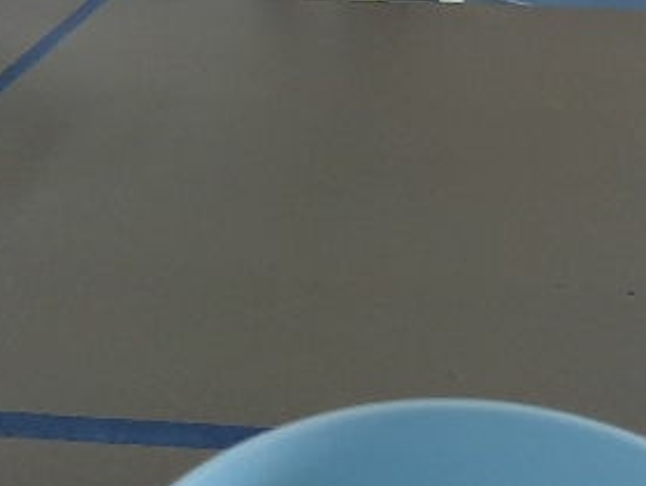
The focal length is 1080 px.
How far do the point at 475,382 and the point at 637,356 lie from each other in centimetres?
4.8

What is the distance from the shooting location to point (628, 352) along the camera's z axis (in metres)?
0.295

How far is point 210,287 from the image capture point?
1.086 feet

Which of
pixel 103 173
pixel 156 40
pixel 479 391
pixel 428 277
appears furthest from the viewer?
pixel 156 40

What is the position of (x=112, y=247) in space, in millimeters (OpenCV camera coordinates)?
(-68, 2, 355)

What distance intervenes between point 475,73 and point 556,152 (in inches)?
3.78

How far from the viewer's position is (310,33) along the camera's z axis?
0.558 metres

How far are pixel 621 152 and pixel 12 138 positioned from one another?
23.9 centimetres

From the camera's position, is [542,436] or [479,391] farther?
[479,391]

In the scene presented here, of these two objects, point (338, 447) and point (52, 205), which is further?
point (52, 205)

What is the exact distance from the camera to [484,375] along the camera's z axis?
287 mm

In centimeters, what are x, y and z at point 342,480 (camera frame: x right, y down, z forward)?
(0.3, 3.5, 15.9)

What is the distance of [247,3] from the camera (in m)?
0.604

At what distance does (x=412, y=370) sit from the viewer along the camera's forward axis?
28.9cm

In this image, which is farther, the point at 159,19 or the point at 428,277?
the point at 159,19

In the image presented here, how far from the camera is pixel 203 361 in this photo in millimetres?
295

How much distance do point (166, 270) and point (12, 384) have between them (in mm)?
69

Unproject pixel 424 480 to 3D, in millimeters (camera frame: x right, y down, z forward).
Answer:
(15, 36, 162)

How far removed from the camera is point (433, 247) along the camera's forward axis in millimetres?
352

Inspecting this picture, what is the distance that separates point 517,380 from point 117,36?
1.117 feet

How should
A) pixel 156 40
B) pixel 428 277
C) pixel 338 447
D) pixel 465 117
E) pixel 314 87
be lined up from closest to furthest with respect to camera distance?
pixel 338 447
pixel 428 277
pixel 465 117
pixel 314 87
pixel 156 40

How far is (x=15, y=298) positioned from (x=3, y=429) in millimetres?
65

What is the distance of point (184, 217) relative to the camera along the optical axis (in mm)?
373
